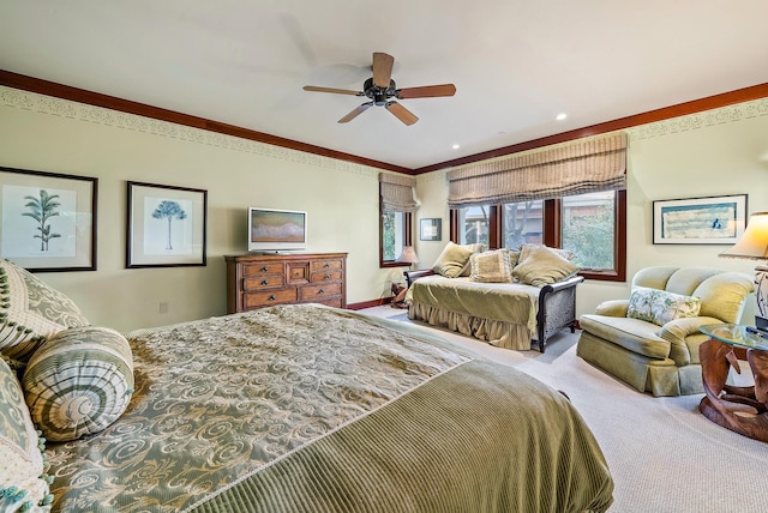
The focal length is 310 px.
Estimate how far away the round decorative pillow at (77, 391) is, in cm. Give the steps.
Opposite edges: (76, 327), (76, 440)
Physical span ≈ 28.2 cm
Apparent span = 440 - 327 = 113 px
Depth = focal length × physical span / apparent span = 310 × 28.2 / 113 = 77.4 cm
